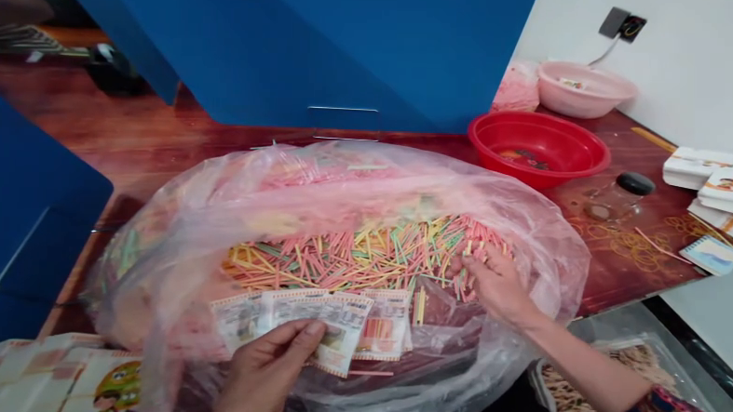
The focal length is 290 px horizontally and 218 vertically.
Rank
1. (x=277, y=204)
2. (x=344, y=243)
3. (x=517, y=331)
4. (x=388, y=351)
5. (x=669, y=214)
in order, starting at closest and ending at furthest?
1. (x=517, y=331)
2. (x=388, y=351)
3. (x=277, y=204)
4. (x=344, y=243)
5. (x=669, y=214)

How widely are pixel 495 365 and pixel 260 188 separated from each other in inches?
16.60

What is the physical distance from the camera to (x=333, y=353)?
288 mm

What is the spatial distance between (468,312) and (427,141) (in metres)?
0.554

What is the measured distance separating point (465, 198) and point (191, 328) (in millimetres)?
400

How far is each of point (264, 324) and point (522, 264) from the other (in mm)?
369

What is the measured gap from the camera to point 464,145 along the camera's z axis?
0.710 m

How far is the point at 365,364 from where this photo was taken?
347 mm

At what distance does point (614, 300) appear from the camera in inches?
14.65

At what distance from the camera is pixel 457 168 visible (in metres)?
0.473

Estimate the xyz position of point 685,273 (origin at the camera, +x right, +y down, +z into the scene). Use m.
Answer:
(0.580, 0.164, 0.393)

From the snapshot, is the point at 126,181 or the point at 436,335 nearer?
the point at 436,335

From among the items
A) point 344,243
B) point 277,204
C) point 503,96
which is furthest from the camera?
point 503,96

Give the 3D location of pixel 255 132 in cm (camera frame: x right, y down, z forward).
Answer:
(-23.9, -22.0, 77.6)

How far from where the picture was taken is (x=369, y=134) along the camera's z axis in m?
0.739

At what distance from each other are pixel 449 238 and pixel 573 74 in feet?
3.379

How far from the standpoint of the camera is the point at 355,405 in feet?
0.952

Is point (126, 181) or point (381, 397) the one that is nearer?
point (381, 397)

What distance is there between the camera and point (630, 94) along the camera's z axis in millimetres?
760

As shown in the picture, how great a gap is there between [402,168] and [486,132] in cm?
33.9

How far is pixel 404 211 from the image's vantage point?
48.0 cm

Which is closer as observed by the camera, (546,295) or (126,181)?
(546,295)

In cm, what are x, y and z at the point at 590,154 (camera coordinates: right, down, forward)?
(50.3, -16.3, 57.0)
